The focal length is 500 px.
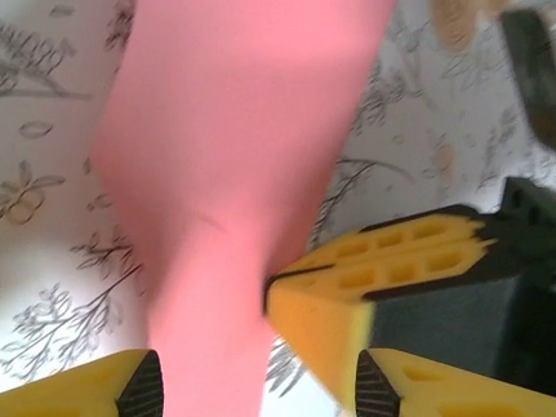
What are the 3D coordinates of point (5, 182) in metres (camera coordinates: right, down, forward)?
(-0.059, -0.006, 0.106)

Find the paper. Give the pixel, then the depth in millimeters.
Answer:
(232, 136), 141 millimeters

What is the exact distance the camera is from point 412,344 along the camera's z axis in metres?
0.130

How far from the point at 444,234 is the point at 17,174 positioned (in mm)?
115

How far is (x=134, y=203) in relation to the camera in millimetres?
126

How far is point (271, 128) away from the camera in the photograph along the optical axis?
0.491 feet

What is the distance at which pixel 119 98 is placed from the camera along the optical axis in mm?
120

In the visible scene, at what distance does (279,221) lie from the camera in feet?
0.519

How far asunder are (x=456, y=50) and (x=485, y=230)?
0.110m

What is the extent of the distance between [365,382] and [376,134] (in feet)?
0.395

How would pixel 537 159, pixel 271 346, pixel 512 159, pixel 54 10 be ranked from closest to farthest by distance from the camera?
pixel 54 10, pixel 271 346, pixel 512 159, pixel 537 159

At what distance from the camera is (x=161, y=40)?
12.4cm

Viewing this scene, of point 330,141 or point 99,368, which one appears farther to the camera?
point 330,141

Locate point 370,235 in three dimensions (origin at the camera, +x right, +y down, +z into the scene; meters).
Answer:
(0.030, 0.009, 0.165)

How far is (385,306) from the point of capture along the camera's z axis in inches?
5.01

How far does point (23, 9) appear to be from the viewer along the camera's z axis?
0.104 meters

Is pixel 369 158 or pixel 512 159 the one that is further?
pixel 512 159

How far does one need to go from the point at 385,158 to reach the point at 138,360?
13.8cm
